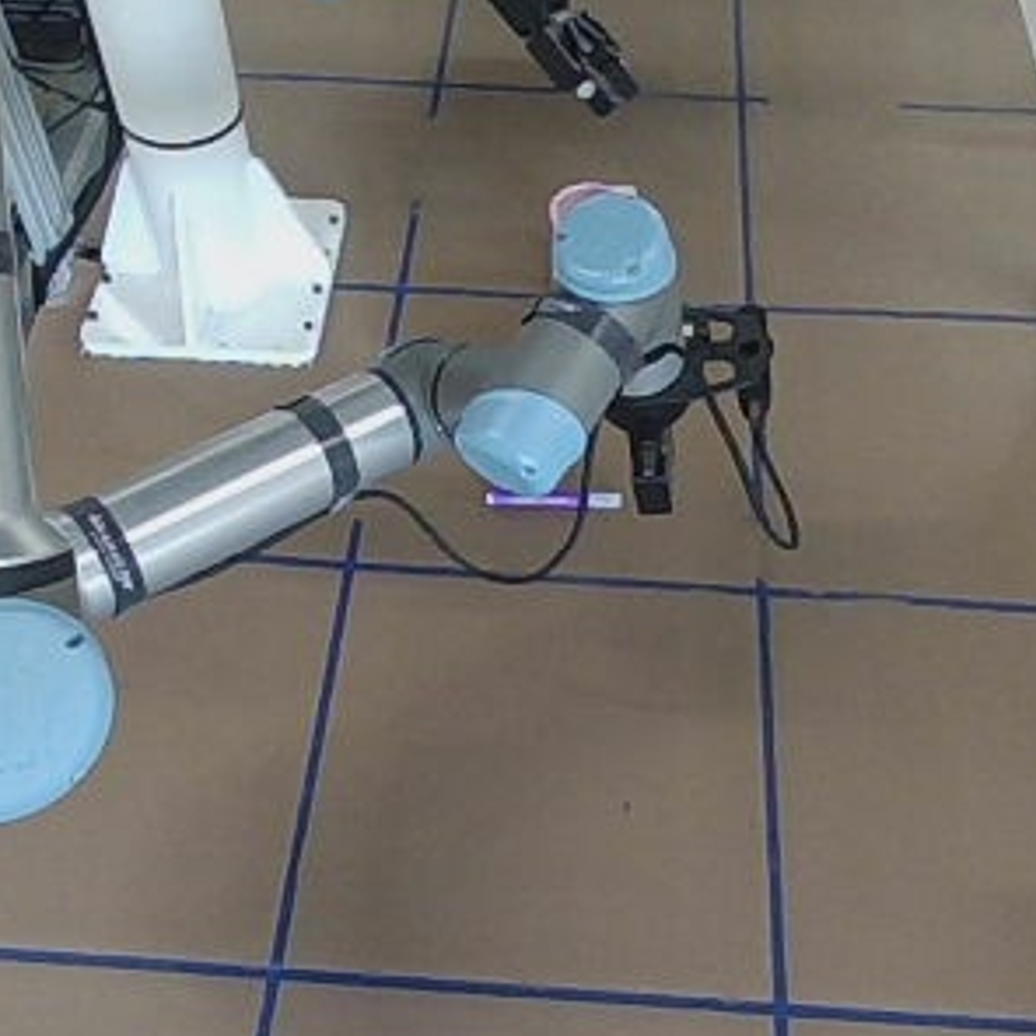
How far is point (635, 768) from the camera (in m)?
1.131
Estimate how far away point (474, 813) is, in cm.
110.1
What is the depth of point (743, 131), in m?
1.651
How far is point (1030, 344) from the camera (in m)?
1.438
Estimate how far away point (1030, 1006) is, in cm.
100.9
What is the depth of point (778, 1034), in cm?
99.7
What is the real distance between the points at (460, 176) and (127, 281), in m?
0.428
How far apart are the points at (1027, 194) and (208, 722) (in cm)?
116.8
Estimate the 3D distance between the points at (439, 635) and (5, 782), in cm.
60.7
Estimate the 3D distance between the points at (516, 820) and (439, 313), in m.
0.634
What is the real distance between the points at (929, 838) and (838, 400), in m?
0.512
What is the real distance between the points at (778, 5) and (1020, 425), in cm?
83.6
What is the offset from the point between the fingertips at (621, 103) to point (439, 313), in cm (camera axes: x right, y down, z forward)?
-19.8, 19.8, 9.9
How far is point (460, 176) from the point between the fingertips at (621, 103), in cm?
30.1
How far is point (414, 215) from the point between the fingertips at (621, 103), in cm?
31.3
